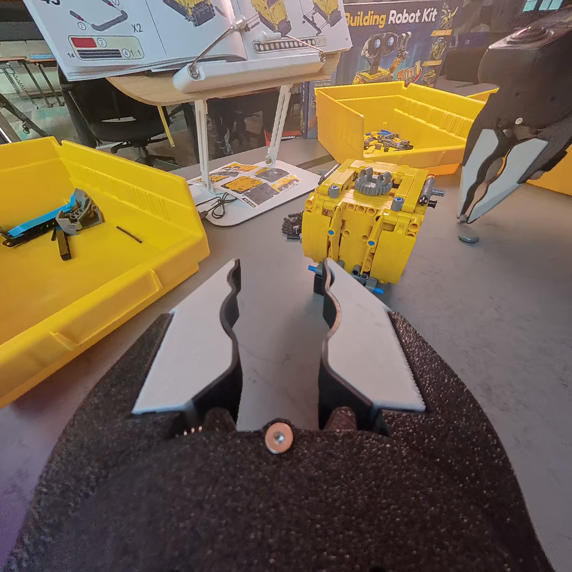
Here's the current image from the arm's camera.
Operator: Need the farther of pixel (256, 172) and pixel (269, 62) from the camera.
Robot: pixel (256, 172)
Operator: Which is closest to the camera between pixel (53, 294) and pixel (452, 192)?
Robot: pixel (53, 294)
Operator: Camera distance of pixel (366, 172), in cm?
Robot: 19.5
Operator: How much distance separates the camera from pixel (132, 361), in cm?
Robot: 7.3
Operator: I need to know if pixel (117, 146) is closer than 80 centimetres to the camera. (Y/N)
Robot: N
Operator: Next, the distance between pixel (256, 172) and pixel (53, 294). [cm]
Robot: 34.6
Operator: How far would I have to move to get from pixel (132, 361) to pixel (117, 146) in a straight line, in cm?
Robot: 245.1
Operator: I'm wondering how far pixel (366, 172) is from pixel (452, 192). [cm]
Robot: 29.4
